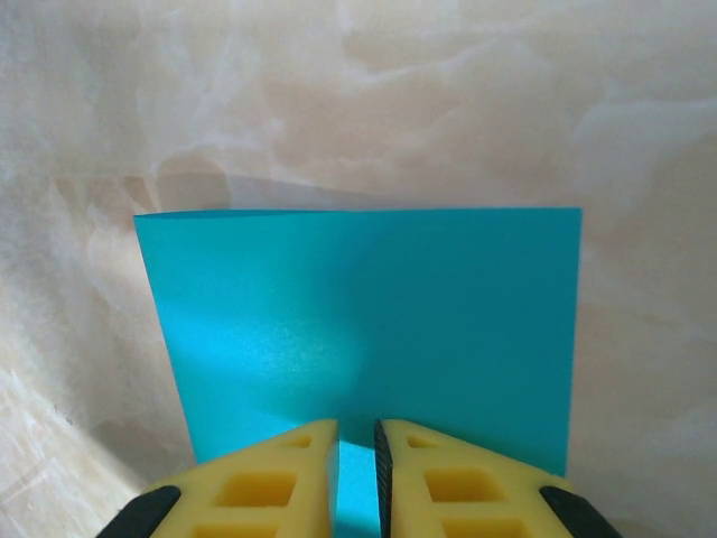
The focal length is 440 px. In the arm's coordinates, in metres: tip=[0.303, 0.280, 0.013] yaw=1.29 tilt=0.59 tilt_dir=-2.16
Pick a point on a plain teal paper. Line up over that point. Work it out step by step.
Plain teal paper: at (429, 316)
Spot straight below the gripper: (363, 438)
Gap right in the picture ~ 0.014 m
Gap up in the picture ~ 0.030 m
Picture right, in the arm's axes = (cos(yaw), sin(yaw)) = (cos(1.29), sin(1.29)) = (0.277, 0.961)
Picture up, in the arm's axes = (-sin(yaw), cos(yaw)) = (-0.961, 0.277)
Move = gap right * picture right + gap up * picture up = 0.014 * (0.277, 0.961) + 0.030 * (-0.961, 0.277) = (-0.025, 0.022) m
Target = tip + move = (0.303, 0.280) + (-0.025, 0.022) = (0.278, 0.302) m
Length of the move = sqrt((-0.025)**2 + 0.022**2) = 0.033 m
Lined up already (within 0.02 m)? 0.033 >= 0.02, so no
